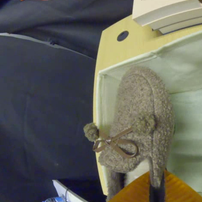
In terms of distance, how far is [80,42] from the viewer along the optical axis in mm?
808

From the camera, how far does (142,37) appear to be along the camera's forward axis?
0.409 meters

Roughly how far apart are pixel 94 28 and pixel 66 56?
0.273 metres

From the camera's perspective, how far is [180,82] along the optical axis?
0.682 ft

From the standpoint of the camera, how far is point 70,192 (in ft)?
1.907

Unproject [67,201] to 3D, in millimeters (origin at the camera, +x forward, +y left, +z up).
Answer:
(621, 302, -670)

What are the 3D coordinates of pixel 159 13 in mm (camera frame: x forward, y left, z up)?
(248, -108, 250)

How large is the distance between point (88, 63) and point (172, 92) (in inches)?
30.72

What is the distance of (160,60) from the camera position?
15.5 cm

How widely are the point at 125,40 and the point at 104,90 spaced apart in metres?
0.370

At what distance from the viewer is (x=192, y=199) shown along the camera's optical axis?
0.055 meters

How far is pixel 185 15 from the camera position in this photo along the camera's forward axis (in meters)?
0.234

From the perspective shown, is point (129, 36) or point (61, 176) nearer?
point (129, 36)

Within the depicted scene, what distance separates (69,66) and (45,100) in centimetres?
27.8

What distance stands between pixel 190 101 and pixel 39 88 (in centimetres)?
76.4

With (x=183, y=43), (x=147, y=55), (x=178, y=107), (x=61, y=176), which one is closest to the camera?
(x=183, y=43)

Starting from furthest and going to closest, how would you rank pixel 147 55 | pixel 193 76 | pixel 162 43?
pixel 162 43
pixel 193 76
pixel 147 55

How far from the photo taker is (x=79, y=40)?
78.7cm

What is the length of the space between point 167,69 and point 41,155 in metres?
0.851

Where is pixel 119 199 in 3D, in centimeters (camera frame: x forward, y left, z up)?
(7.7, -0.5, -8.1)

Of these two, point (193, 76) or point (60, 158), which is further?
point (60, 158)

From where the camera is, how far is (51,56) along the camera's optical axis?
2.573 feet
